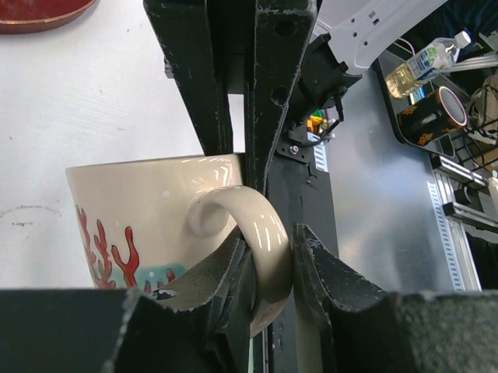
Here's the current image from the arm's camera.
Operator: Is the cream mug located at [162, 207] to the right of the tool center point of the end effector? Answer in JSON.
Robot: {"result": false}
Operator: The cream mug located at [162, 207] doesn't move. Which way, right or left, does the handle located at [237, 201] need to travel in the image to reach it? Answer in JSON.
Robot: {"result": "left"}
